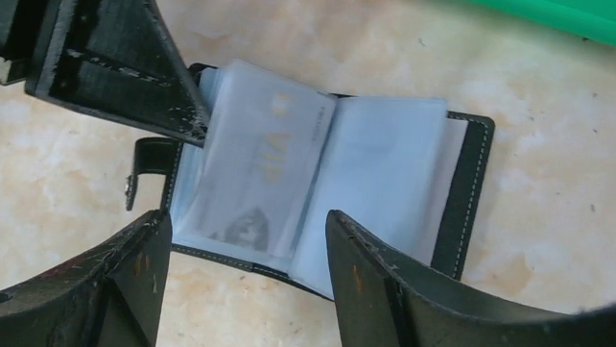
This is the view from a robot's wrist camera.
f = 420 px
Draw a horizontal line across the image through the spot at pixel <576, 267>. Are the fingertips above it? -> Yes.
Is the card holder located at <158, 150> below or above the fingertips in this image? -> The card holder located at <158, 150> appears above the fingertips in the image.
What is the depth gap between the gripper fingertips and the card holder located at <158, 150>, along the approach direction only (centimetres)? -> About 6.5 centimeters, forward only.
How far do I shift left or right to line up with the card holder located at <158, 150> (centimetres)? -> Looks like 4.7 centimeters to the left.
